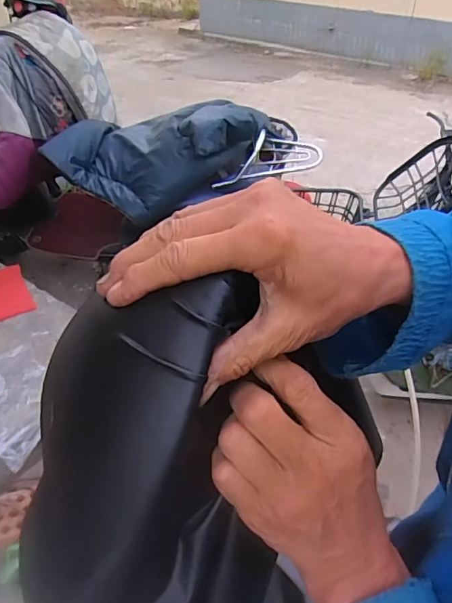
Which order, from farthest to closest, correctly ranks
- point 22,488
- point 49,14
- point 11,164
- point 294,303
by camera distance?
point 49,14
point 11,164
point 22,488
point 294,303

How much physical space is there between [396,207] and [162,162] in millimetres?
785

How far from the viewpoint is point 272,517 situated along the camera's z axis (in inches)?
10.85

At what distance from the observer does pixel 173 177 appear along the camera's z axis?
163.8cm

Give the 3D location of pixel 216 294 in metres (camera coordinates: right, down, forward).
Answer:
(-0.005, -0.004, 0.252)

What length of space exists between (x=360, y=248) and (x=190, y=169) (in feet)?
4.678

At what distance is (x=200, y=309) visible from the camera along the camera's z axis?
9.67 inches

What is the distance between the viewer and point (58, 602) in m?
0.245

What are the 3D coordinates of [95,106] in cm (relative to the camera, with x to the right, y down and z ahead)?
(-52.6, -79.2, 196.0)

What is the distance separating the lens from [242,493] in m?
0.274

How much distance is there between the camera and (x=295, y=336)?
10.40 inches

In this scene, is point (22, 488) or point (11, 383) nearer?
point (22, 488)

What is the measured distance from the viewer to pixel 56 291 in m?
2.413

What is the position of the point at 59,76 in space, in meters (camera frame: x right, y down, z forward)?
(-0.623, -0.848, 1.820)

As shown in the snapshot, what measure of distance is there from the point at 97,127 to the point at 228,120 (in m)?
0.637

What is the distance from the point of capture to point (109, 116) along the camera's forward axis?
6.635 ft

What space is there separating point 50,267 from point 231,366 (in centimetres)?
235.2

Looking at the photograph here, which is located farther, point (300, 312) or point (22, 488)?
point (22, 488)

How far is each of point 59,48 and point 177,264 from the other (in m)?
1.953

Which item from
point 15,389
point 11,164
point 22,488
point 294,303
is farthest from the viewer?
point 11,164

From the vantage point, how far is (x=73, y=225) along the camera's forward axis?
234.0 centimetres

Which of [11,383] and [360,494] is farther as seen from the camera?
[11,383]

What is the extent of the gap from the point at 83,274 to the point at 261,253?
2332mm
